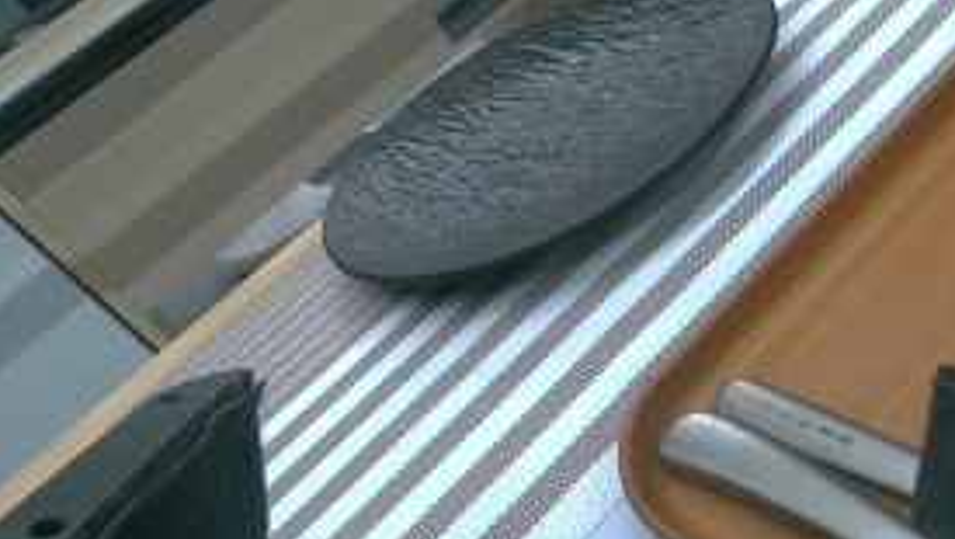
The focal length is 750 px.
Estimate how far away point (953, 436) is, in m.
0.09
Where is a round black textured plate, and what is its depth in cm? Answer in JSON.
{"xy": [571, 109], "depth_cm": 33.1}
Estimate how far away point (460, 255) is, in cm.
26.9
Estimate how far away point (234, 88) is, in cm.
127.0
